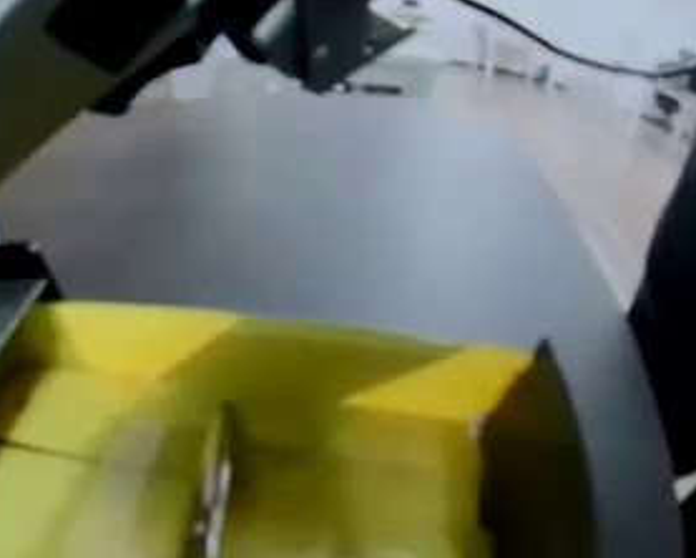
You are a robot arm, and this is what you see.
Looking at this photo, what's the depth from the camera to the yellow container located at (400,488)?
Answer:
5.6 inches.
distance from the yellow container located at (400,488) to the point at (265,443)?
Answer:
2.3 inches.
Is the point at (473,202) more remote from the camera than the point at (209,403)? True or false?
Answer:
True.
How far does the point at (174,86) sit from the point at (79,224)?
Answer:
16.7 inches.
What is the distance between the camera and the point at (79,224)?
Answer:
11.2 inches.
